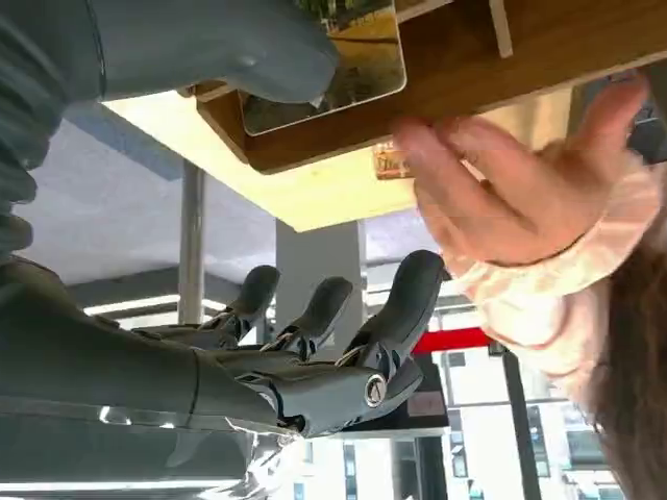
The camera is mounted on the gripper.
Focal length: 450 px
Check whether the spot at (295, 246) lies at a greater depth than the spot at (480, 92). Reply YES or NO. YES
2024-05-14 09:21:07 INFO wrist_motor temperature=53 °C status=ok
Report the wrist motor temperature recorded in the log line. The wrist motor temperature recorded is 53 °C.
How far off is the card at (352, 57) from whoever took this picture? Roughly 0.130m.
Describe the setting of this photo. It is an indoor space with large windows and a light-coloured table, seen upside down.
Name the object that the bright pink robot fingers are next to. The robot fingers are dark grey rather than bright pink, and one of them is next to a flat card with a picture on it.
Give the depth of the spot at (158, 129) relative to the camera. Maybe 0.373m.
What's the distance to the spot at (510, 68) from the camera position? Estimated at 0.136m.
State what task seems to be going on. A robot hand seems to be handling a flat card at a wooden tray while a person's hand is close by.
